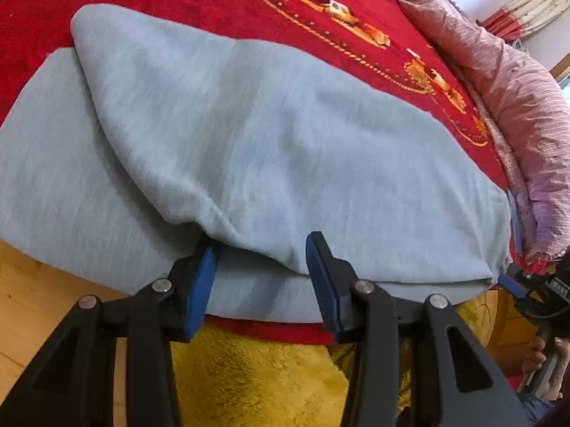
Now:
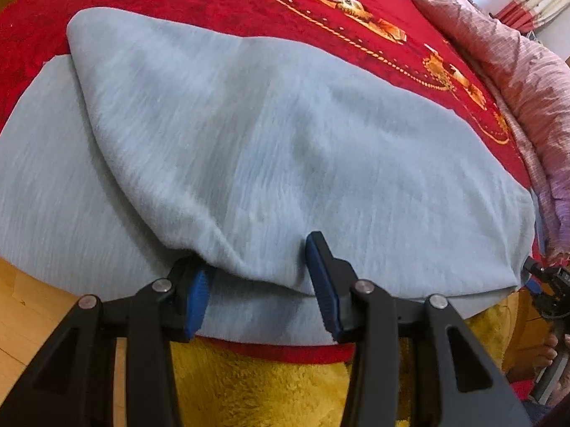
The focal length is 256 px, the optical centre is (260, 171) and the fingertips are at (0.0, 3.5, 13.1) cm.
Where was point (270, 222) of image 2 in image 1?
[262, 203]
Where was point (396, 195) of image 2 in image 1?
[373, 188]
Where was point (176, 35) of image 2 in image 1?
[175, 35]
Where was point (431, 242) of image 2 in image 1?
[406, 232]
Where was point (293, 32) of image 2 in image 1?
[282, 35]
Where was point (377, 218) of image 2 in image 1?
[355, 207]
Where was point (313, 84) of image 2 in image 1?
[300, 85]
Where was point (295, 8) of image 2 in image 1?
[284, 12]
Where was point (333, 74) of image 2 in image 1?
[318, 77]
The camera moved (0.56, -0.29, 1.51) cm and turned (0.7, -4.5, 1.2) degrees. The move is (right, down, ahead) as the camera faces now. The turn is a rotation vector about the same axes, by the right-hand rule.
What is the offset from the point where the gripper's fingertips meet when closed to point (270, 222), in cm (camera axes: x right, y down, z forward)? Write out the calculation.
In image 1: (262, 203)
Lens distortion: too large to triangulate
Depth ≈ 11.3 cm
Right of the camera = (x - centre x) * depth / focal length = (270 - 260) * 11.3 / 256 = 0.4 cm
Down from the camera = (y - centre y) * depth / focal length = (222 - 171) * 11.3 / 256 = 2.3 cm
Offset = (right, down, depth) - fingertips = (0.4, 2.3, 11.3) - (0.0, 3.5, 13.1) = (0.4, -1.2, -1.8) cm
Between the fingers? maybe
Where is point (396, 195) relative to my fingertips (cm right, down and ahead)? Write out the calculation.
In image 1: (373, 188)
Lens distortion: too large to triangulate
Depth ≈ 15.1 cm
Right of the camera ≈ 9.0 cm
Down from the camera ≈ 1.6 cm
Offset = (right, down, depth) - fingertips = (9.0, 1.6, 15.1) - (0.0, 3.5, 13.1) = (9.0, -1.9, 2.0) cm
Between the fingers? no
